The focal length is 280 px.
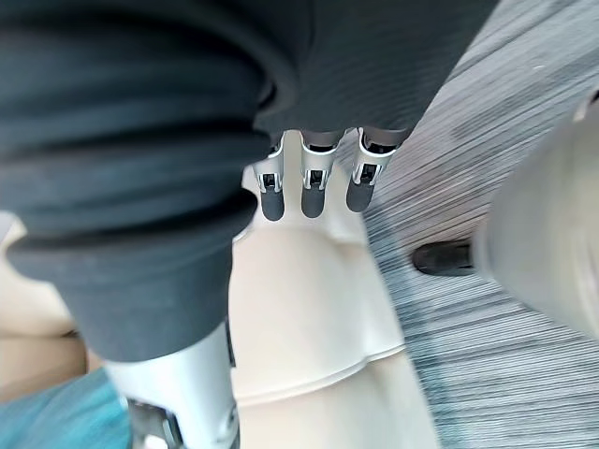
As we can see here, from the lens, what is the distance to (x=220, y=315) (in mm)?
65

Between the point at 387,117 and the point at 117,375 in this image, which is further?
the point at 387,117

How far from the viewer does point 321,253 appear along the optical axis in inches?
13.54

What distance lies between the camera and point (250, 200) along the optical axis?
6.4 centimetres

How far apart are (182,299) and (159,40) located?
0.144 ft

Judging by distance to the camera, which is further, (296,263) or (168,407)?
(296,263)

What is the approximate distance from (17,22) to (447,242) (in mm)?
618

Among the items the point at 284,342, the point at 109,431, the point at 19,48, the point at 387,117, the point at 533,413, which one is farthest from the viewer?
the point at 533,413

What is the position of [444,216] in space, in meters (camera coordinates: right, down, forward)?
(0.304, -0.038, 0.565)

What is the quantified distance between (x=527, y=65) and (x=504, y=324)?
18.46 inches

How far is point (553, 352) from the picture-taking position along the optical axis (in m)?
0.473

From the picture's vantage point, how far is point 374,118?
8.0 centimetres

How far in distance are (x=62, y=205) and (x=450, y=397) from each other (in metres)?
0.695

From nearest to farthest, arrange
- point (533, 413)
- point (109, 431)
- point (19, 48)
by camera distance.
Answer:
point (19, 48) < point (109, 431) < point (533, 413)

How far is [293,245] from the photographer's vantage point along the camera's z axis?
32.6 centimetres

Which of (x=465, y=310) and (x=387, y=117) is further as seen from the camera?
(x=465, y=310)

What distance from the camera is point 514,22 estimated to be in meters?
0.515

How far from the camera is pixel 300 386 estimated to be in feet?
0.950

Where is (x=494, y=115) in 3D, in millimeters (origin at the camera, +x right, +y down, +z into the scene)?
(377, -224, 523)

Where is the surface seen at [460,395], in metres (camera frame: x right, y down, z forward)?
(0.327, 0.309, 0.544)

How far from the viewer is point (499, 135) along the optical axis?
516 mm

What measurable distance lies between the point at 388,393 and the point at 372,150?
1.103 feet

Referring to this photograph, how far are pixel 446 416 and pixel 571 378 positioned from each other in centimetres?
22.1
